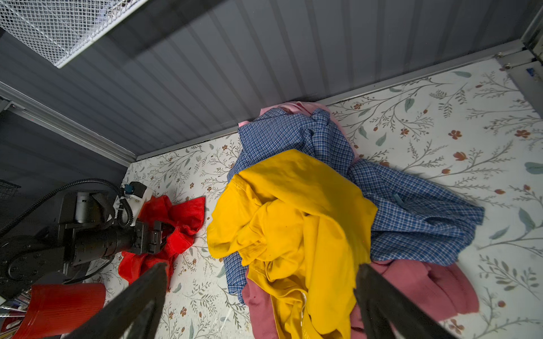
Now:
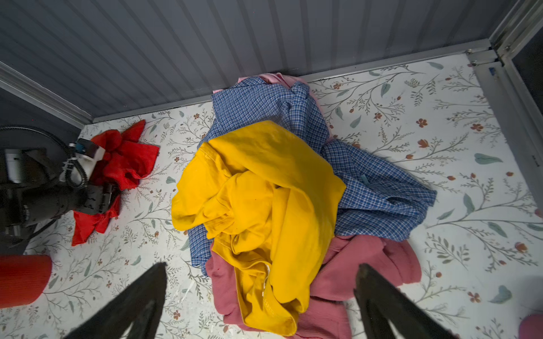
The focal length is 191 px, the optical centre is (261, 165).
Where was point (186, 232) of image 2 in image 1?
[221, 259]
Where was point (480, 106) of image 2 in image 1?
[522, 111]
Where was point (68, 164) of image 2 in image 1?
[120, 204]
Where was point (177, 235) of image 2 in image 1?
[213, 262]
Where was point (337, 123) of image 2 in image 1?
[362, 142]
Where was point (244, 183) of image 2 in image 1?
[274, 211]
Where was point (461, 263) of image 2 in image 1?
[528, 290]
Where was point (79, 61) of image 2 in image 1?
[128, 111]
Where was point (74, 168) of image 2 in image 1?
[123, 207]
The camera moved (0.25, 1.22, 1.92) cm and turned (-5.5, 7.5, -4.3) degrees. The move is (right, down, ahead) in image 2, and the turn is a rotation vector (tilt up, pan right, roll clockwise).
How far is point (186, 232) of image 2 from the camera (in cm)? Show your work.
In image 1: (221, 259)
Lens distortion: small
Corrected for the turn = (221, 259) rotated by (5.5, -7.5, 4.3) degrees = (190, 236)
Disparity in x = 190 - 186 = 4 px, too small to triangulate
Estimated depth: about 40.7 cm
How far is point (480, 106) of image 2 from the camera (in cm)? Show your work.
In image 1: (522, 111)
Lens distortion: small
Corrected for the turn = (522, 111) rotated by (5.5, -7.5, 4.3) degrees = (469, 117)
Disparity in x = 469 - 480 = -11 px
Pixels from centre = 469 - 261 = 208 px
Depth = (focal length * move right - pixels from centre * move ahead) / disparity = (191 * 0.25 - 208 * 1.92) / (-11) = (47.75 - 399.36) / (-11) = -351.61 / (-11) = 32.0 cm
